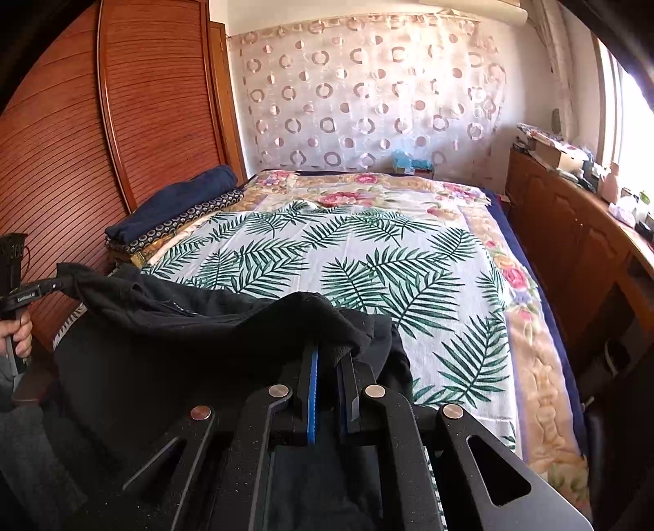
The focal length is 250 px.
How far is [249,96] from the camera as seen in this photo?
5.836 ft

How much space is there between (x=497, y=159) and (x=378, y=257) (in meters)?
2.05

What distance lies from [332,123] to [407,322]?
2065 mm

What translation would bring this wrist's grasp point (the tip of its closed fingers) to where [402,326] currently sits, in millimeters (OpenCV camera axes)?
(75, 12, 113)

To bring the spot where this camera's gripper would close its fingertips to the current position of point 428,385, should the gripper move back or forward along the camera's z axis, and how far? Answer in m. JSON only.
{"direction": "forward", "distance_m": 0.061}

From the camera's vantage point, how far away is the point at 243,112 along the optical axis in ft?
6.21

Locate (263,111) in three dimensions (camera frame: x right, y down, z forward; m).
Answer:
(-0.570, -1.493, 1.863)

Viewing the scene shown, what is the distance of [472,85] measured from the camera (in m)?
1.25

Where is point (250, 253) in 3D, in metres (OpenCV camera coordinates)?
(-0.115, -0.037, 0.369)

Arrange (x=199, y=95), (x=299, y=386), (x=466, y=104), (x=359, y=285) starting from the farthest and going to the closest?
(x=466, y=104)
(x=199, y=95)
(x=359, y=285)
(x=299, y=386)

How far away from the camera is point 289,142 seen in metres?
2.03

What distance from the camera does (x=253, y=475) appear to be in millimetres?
41

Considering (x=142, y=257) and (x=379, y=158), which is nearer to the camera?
(x=142, y=257)

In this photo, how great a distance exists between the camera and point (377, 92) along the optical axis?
1.56 metres

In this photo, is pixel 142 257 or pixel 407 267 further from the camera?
pixel 142 257

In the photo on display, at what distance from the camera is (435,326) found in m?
0.24

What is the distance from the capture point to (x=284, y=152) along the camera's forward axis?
2.10 meters

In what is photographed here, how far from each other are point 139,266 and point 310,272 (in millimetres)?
317

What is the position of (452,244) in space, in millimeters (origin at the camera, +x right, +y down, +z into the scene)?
(189, -51, 344)

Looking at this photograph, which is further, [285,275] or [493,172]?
[493,172]

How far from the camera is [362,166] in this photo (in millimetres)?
2013

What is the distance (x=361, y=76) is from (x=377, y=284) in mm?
2004

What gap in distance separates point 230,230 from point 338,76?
6.195 feet

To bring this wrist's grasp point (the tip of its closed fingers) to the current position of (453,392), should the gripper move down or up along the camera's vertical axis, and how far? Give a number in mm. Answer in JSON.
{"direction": "down", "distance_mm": 61}

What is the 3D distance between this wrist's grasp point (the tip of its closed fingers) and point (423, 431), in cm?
7.4

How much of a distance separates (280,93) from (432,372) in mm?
2314

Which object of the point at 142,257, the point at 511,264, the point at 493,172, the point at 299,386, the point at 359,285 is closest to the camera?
the point at 299,386
